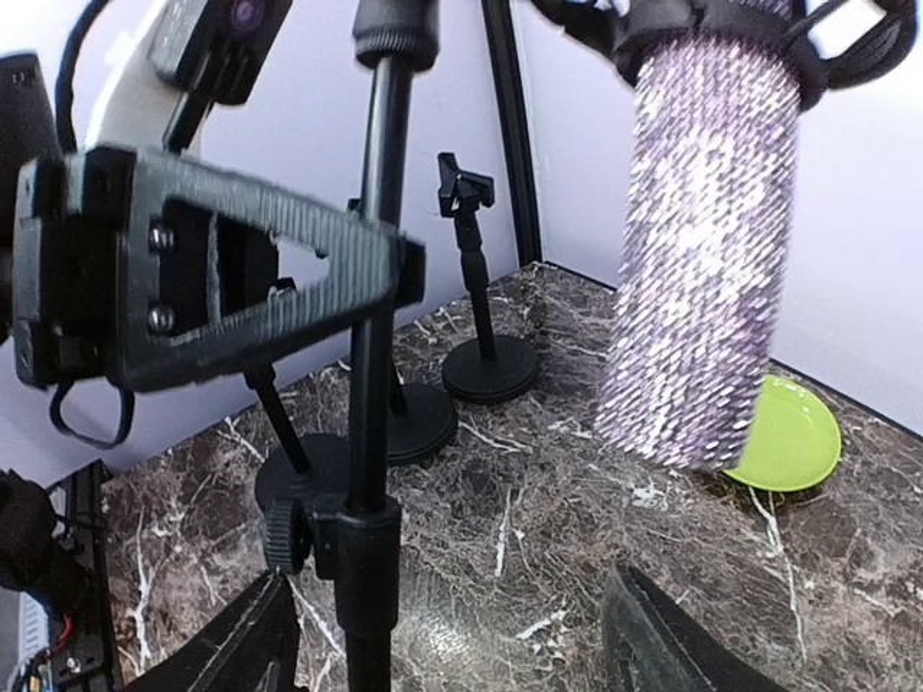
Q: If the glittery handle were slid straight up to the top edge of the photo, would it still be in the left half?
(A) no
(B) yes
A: A
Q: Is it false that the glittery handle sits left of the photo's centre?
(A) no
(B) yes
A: B
